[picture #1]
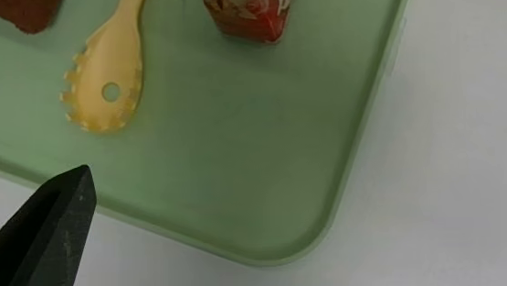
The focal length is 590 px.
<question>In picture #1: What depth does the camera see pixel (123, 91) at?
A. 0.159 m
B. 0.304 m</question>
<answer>B.</answer>
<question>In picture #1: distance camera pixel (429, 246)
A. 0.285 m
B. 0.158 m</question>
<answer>A.</answer>
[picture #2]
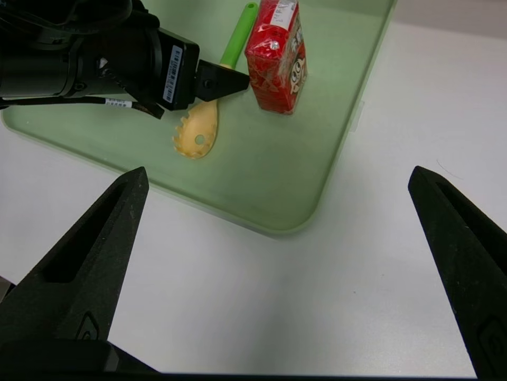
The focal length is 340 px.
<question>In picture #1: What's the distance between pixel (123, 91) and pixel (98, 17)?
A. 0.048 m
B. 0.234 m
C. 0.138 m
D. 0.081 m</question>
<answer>A.</answer>
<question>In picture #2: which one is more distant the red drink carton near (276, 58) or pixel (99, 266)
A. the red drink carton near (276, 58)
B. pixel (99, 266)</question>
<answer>A.</answer>
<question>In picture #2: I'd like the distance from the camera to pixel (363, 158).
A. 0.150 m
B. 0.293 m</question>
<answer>B.</answer>
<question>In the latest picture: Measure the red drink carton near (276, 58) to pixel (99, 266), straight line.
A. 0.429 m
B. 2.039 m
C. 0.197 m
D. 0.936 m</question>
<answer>C.</answer>
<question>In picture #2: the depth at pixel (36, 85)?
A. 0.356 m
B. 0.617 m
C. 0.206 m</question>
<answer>C.</answer>
